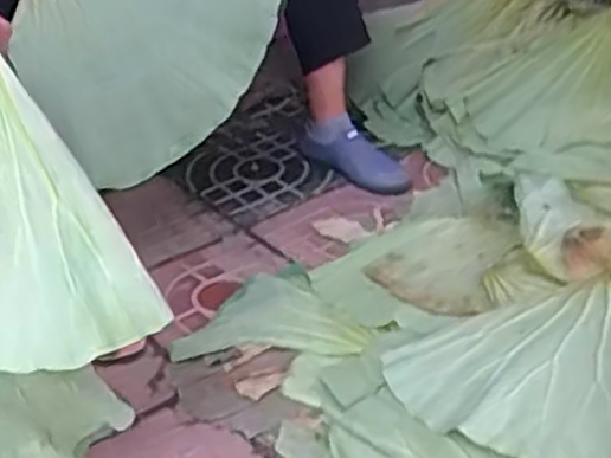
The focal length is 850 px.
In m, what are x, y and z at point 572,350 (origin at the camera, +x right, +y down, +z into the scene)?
(0.303, 0.143, 1.011)

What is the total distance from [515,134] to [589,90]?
0.174 m

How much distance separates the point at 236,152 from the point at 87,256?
123.2 cm

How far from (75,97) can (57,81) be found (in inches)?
1.47

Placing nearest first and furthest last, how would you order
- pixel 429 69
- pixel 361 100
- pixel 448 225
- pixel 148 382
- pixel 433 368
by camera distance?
1. pixel 433 368
2. pixel 148 382
3. pixel 448 225
4. pixel 429 69
5. pixel 361 100

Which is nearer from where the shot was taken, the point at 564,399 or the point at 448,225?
the point at 564,399

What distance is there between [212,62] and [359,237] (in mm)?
434

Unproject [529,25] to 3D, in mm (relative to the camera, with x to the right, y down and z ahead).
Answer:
(480, -441, 1945)

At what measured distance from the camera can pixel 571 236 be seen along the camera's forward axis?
1342mm

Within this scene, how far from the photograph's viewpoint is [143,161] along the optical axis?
1.303m

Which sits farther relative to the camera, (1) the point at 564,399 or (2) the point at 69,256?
(1) the point at 564,399

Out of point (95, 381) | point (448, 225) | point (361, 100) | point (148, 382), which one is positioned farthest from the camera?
point (361, 100)

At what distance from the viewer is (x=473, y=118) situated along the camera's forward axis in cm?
182.6

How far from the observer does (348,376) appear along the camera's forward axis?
1.191 m

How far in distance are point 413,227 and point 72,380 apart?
0.694 m

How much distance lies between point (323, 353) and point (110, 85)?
1.736 feet

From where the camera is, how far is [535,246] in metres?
1.328

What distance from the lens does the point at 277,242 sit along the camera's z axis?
157.9cm

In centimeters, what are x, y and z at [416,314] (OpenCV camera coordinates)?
(15.9, 12.8, 127.6)

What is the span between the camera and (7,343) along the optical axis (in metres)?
0.712

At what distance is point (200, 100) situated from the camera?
4.360ft

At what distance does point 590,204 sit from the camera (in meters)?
1.432

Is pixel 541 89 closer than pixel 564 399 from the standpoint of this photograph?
No
